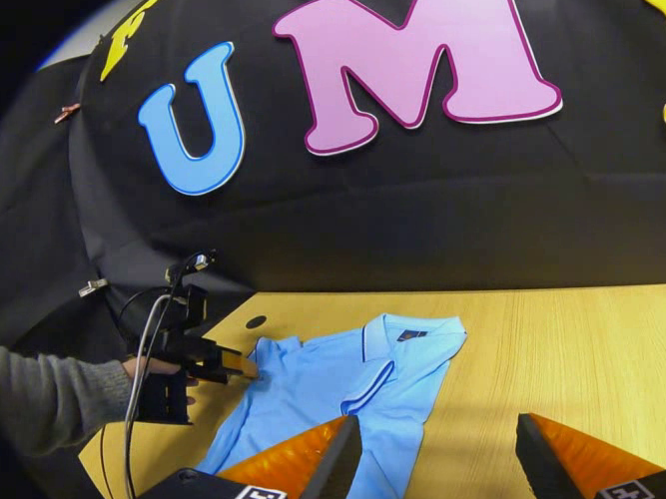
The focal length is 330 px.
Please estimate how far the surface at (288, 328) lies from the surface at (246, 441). 29.1 cm
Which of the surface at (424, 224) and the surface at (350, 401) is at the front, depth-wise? the surface at (350, 401)
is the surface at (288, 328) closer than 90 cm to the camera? yep
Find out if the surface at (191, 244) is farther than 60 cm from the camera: yep
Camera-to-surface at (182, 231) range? 74.4 cm
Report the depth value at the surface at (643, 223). 28.9 cm
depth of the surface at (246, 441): 35.1 cm
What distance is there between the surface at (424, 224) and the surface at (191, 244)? 57.7 cm
